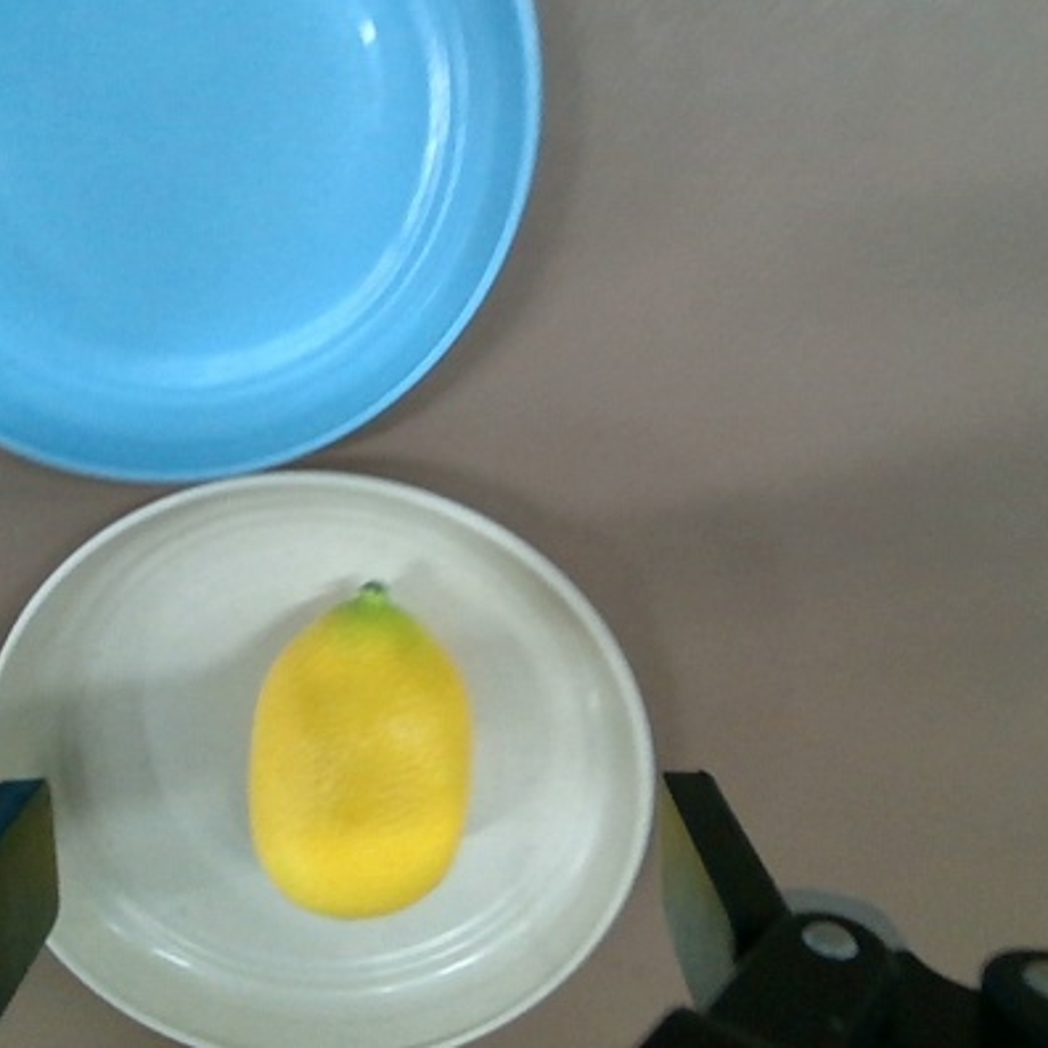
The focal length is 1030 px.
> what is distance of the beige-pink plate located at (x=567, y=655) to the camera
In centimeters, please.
29.0 cm
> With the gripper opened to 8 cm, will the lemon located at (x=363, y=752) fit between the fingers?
Yes
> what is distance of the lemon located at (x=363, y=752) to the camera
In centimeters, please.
25.3 cm
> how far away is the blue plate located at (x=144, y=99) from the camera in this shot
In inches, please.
10.5 in
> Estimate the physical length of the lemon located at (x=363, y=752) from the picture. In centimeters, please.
8.1 cm
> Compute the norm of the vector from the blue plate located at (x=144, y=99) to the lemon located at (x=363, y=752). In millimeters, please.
176 mm
